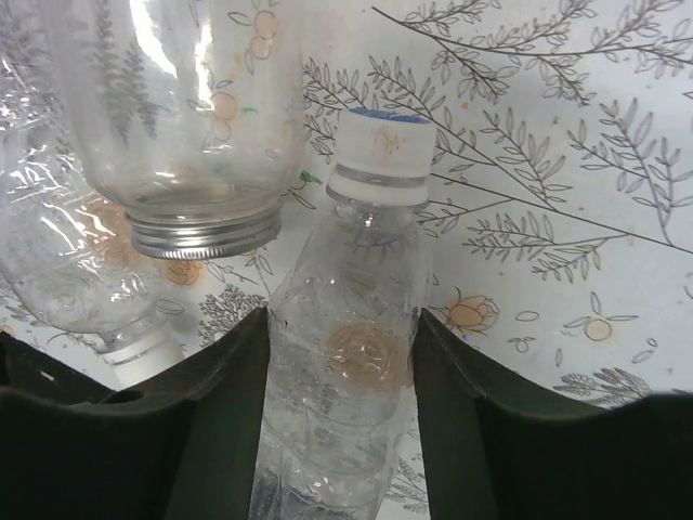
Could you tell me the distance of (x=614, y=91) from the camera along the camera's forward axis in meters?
0.132

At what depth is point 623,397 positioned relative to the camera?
16.7 centimetres

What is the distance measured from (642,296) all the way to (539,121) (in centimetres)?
7.3

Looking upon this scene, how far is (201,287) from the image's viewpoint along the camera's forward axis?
21.6cm

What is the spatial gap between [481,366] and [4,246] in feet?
0.601

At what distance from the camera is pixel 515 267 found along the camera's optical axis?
162mm

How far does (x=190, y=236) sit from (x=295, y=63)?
7.8 cm

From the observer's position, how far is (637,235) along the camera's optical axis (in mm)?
145

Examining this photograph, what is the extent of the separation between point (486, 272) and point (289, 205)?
0.086 meters

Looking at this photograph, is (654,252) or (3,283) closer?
(654,252)

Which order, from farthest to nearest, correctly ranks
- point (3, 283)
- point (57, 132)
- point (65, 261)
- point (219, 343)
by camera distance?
1. point (3, 283)
2. point (57, 132)
3. point (65, 261)
4. point (219, 343)

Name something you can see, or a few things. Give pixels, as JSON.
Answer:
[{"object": "slim bottle", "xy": [347, 369]}]

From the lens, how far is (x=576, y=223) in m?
0.150

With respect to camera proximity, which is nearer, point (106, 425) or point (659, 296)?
point (106, 425)

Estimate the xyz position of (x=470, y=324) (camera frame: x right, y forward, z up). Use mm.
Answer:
(51, 176, -25)

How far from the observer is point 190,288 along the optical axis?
0.219 m

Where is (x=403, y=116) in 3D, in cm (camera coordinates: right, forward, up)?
(1.9, 14.6, 5.1)

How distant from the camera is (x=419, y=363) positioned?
5.78 inches
